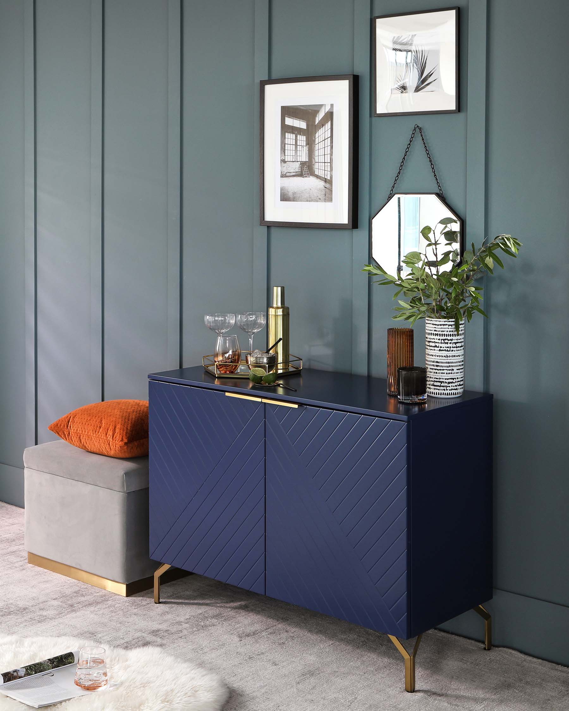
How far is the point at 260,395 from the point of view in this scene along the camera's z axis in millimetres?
2955

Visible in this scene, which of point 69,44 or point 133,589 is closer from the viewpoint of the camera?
point 133,589

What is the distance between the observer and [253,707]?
258 centimetres

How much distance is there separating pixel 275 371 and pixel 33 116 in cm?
216

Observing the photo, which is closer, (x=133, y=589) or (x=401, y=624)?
(x=401, y=624)

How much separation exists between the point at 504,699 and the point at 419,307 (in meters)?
1.23

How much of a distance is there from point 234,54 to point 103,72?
0.80m

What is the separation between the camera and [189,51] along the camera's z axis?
3.73m

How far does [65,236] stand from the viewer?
14.1 feet

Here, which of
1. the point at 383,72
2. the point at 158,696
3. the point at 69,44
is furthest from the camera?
the point at 69,44

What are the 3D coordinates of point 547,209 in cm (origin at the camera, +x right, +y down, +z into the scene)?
(83, -46, 280)

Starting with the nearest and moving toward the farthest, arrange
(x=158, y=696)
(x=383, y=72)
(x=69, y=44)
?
(x=158, y=696) → (x=383, y=72) → (x=69, y=44)

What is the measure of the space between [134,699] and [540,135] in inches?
83.4

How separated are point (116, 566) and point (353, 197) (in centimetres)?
168

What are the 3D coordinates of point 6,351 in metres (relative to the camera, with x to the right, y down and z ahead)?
(-1.47, -0.02, 4.64)

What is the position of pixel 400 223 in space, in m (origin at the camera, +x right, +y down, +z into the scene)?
(0.41, -0.47, 3.12)

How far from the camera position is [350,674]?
9.18 feet

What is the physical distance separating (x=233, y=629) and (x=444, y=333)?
4.20 ft

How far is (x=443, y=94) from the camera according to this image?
2971 millimetres

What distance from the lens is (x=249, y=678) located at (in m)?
2.75

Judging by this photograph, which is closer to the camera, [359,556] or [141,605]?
[359,556]

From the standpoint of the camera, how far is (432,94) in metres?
3.00

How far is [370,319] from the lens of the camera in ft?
10.7
